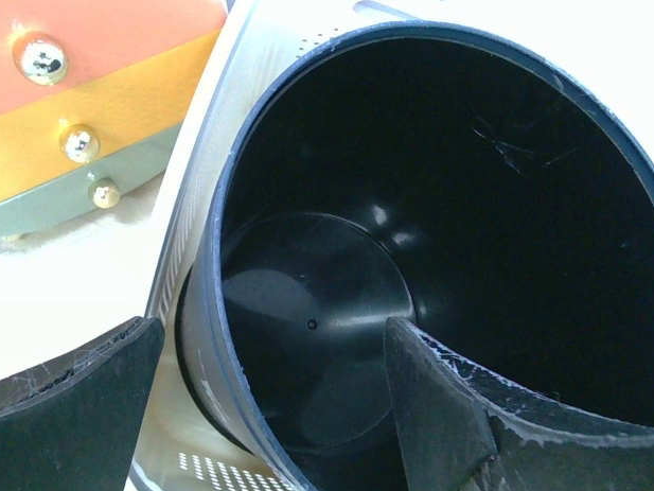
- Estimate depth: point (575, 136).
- Approx. 23.6 centimetres.
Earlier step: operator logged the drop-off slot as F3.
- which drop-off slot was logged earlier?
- Slot F3
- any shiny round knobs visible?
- Yes, there are shiny knobs at the upper left.
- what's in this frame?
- A wrist-camera view into a black round container sitting in a pale perforated basket, with gripper fingers at the bottom and coloured drawer-like fronts with shiny knobs at the upper left.
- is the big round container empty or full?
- It looks empty.
